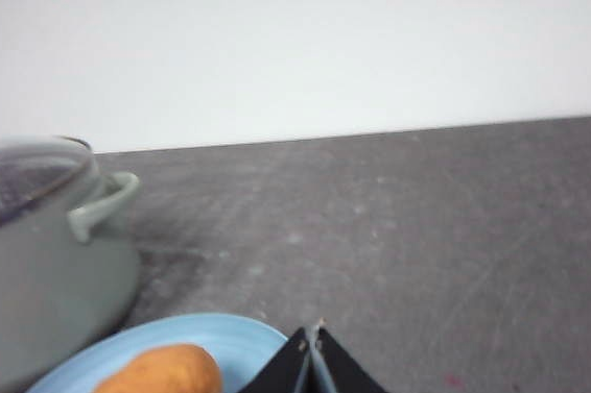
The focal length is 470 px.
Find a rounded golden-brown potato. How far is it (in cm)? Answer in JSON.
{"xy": [169, 386], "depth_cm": 26.0}
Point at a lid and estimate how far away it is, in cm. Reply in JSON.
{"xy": [14, 172], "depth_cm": 43.8}
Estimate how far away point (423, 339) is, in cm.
33.7
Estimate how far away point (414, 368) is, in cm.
31.5
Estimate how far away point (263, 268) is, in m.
0.453
